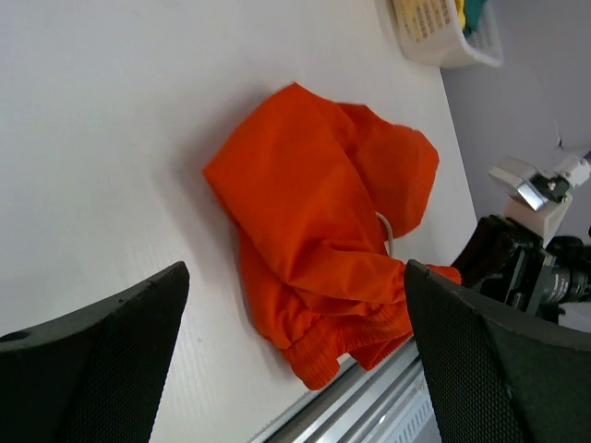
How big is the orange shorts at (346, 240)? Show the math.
Physical size ≈ 27.9 cm
Opposite edges: (294, 83), (385, 357)
Apparent size = √((385 - 294)² + (357 - 83)²) = 289 px
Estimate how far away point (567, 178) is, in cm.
28.9
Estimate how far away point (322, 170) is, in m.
0.34
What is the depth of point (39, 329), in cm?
8.0
